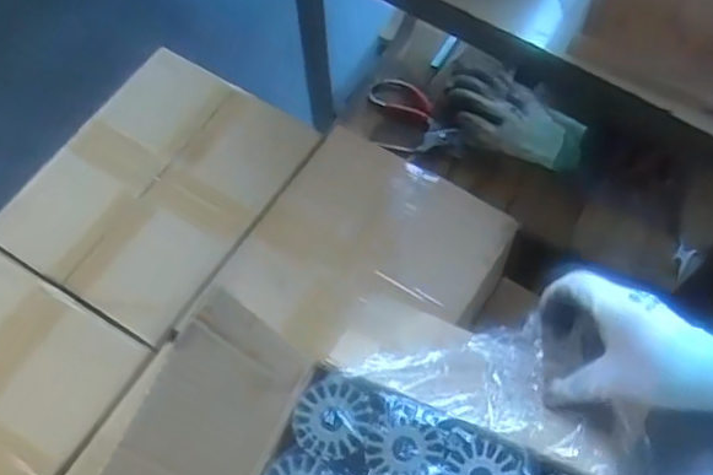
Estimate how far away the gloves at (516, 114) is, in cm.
96.5
